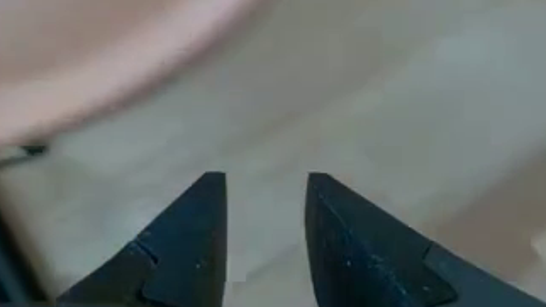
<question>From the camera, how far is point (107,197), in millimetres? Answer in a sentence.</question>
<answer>The camera sees point (107,197) at a depth of 274 millimetres.</answer>
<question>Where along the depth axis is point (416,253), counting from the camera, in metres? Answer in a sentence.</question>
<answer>The range from the camera to point (416,253) is 0.076 metres.</answer>
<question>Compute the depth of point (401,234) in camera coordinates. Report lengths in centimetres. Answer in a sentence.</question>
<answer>In camera coordinates, point (401,234) has a depth of 8.2 centimetres.</answer>
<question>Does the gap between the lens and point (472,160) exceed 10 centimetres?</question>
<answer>yes</answer>
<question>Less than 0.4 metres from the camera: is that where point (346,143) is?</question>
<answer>yes</answer>
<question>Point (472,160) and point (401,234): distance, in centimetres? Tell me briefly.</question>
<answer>Straight-line distance, point (472,160) to point (401,234): 21.5 centimetres.</answer>
